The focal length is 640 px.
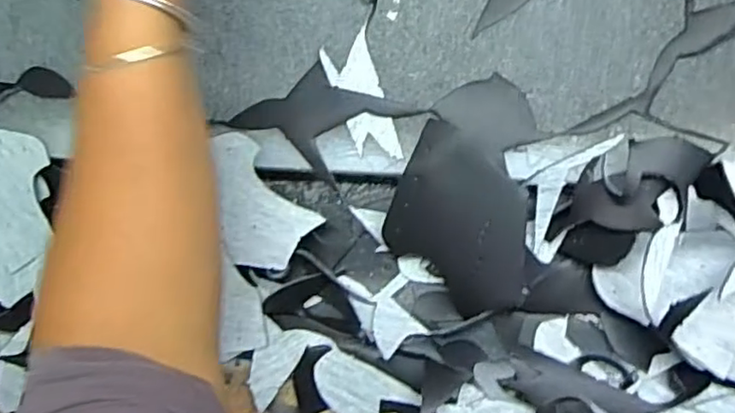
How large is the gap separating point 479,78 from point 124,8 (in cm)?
23.3

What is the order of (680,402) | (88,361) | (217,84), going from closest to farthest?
(88,361) < (680,402) < (217,84)

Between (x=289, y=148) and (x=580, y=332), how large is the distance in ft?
0.795

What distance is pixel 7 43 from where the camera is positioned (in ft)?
1.606

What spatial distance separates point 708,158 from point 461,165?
151 millimetres

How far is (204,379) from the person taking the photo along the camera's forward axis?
13.60 inches

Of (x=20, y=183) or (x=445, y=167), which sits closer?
(x=445, y=167)

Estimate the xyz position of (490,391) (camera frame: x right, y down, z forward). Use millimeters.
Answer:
(84, 127, 441)

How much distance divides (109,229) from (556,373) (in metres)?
0.295

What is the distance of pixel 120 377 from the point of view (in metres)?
0.311

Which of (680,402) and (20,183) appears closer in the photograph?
(680,402)

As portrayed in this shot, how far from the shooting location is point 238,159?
0.462m

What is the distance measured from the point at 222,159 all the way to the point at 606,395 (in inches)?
12.03

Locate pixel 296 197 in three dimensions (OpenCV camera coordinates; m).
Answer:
(-0.055, -0.007, 0.493)

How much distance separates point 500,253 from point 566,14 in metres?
0.168

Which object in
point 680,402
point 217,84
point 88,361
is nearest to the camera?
point 88,361

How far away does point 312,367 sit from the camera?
45.3 cm

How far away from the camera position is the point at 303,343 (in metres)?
0.464

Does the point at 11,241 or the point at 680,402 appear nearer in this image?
the point at 680,402

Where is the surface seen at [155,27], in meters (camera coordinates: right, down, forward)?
(-0.110, -0.093, 0.335)

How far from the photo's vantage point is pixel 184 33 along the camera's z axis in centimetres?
35.0

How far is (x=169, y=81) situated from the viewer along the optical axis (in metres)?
0.345

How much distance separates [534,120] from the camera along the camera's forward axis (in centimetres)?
43.4
